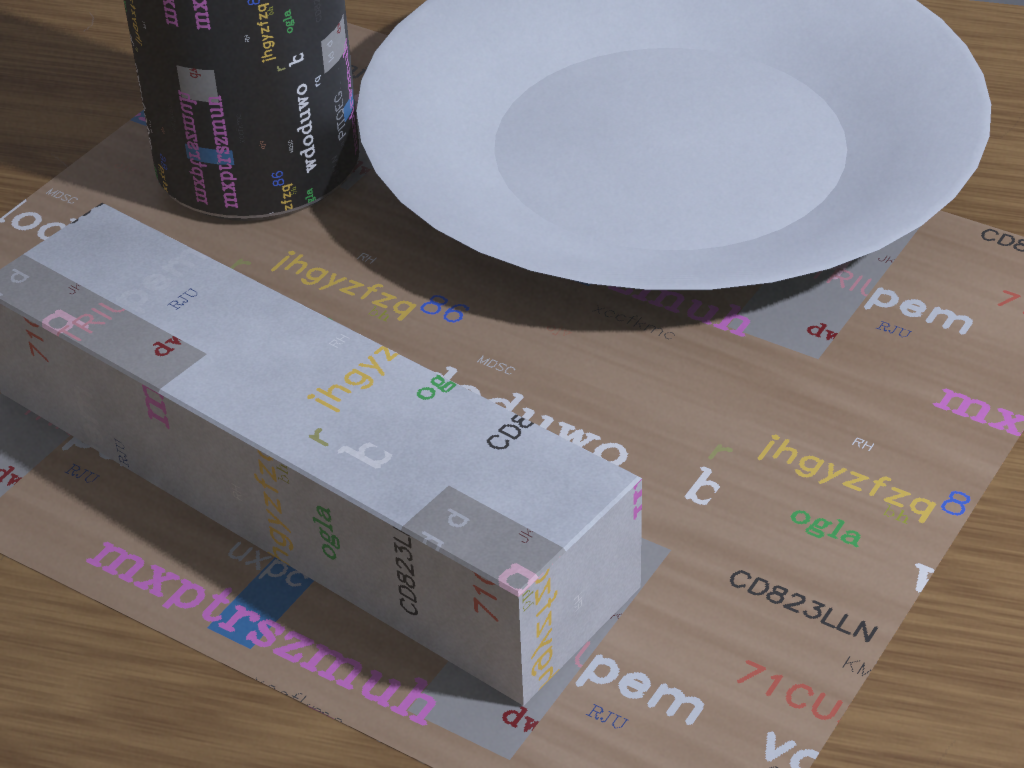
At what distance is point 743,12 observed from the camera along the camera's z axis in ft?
2.270

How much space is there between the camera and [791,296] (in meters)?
0.593

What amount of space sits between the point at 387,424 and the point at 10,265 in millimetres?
127

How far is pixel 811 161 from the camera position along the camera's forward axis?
2.089ft

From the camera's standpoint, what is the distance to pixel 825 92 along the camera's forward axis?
66.4 cm

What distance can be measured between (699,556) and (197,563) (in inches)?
5.10

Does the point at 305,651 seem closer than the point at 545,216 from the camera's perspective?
Yes

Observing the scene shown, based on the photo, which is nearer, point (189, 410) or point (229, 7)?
point (189, 410)

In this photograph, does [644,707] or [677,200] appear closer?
[644,707]

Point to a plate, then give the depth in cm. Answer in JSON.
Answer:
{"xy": [674, 132], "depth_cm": 65.1}

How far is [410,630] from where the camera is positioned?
0.495 meters

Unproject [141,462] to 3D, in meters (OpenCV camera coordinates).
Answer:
(-0.099, 0.021, 0.539)

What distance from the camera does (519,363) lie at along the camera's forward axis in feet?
1.885

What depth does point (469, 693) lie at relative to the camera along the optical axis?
19.07 inches

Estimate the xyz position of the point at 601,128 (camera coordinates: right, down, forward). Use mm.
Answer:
(29, -83, 654)

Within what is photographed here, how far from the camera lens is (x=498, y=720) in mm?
478

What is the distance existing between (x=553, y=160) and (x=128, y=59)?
0.165 metres

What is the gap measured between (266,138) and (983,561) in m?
0.247
